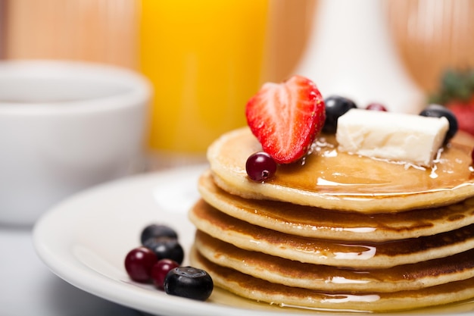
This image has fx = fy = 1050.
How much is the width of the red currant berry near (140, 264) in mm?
10 mm
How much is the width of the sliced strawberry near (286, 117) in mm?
23 mm
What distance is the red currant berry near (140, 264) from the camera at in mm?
315 mm
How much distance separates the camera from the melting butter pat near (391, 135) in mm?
306 mm
